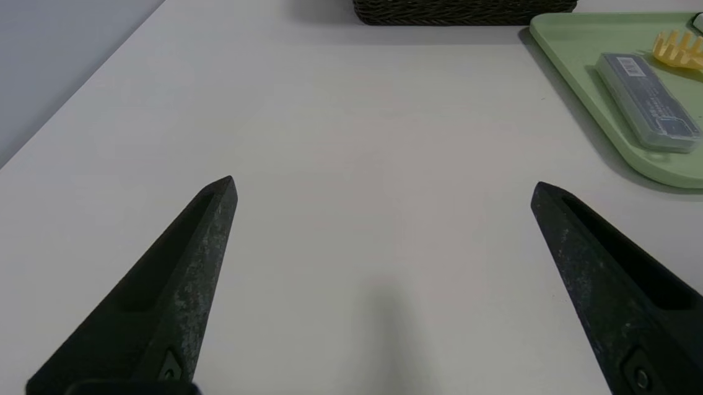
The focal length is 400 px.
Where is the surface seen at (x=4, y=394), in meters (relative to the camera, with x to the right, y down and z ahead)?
(-0.149, 0.084, 0.169)

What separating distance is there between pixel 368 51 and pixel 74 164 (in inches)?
10.67

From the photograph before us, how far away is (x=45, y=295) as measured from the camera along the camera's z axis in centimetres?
20.3

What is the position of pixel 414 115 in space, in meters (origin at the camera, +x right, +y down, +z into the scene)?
(0.049, -0.064, 0.313)

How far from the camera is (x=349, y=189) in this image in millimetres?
255

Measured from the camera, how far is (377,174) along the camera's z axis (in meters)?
0.265

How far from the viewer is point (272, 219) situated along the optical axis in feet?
0.781

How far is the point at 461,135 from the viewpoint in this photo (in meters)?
0.294

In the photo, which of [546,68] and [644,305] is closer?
[644,305]

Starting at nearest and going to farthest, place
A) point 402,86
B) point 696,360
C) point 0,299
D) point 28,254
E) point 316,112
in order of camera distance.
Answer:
point 696,360 < point 0,299 < point 28,254 < point 316,112 < point 402,86

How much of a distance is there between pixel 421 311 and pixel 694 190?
0.198 m

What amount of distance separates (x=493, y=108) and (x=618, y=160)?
9.6 centimetres

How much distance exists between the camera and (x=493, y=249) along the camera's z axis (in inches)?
8.61

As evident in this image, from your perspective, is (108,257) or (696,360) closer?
(696,360)

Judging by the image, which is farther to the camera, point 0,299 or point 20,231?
point 20,231

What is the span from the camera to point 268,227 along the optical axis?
0.766 feet

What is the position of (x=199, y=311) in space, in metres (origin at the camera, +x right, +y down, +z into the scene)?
(-0.034, 0.026, 0.090)

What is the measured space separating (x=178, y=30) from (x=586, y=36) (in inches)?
17.13

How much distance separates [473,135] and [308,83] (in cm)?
15.1

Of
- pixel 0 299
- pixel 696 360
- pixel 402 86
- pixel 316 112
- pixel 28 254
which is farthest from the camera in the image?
pixel 402 86

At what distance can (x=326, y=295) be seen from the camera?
0.201 m

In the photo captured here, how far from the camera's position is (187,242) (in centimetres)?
9.1

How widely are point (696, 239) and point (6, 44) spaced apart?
47.7 centimetres
